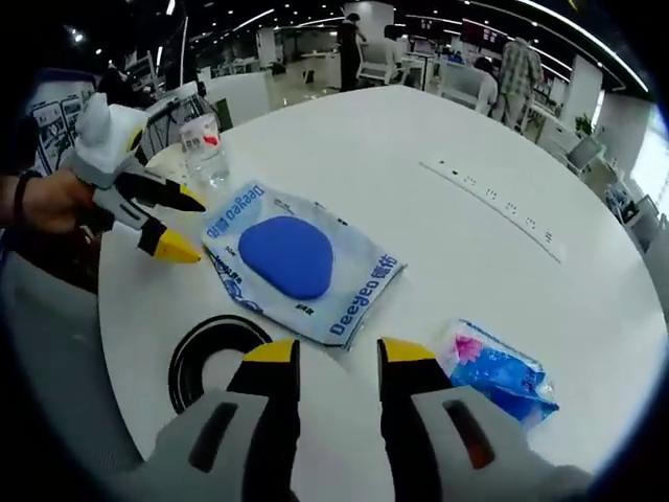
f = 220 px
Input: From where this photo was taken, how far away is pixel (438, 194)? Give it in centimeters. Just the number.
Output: 27.9
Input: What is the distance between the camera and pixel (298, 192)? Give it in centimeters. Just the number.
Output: 28.2
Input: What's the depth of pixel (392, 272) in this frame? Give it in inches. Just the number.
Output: 7.2
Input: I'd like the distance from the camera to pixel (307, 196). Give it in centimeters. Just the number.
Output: 27.7
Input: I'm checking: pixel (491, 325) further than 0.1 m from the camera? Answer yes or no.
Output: yes
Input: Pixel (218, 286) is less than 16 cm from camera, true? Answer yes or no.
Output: no
